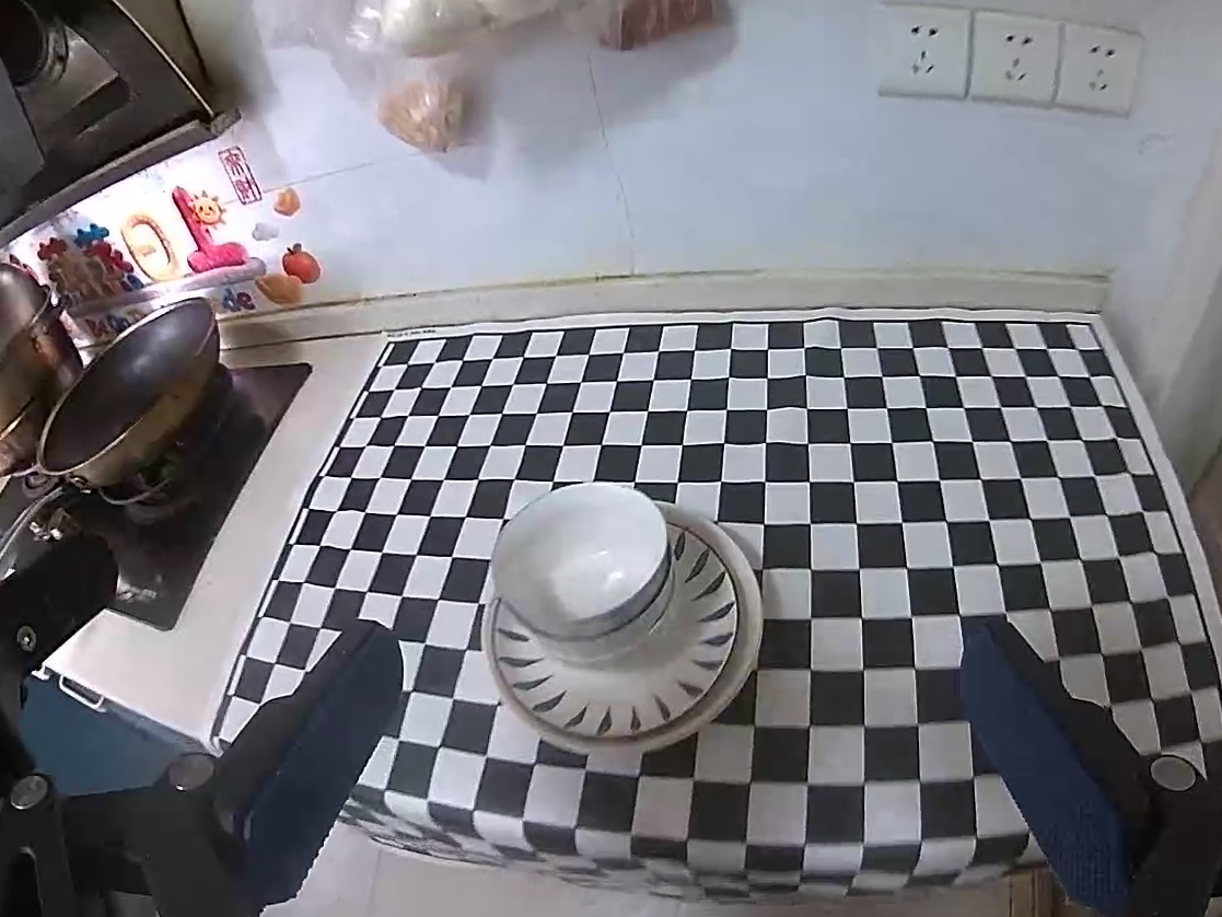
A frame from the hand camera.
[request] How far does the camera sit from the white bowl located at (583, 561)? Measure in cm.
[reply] 40.9 centimeters
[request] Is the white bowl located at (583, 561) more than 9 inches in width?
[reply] No
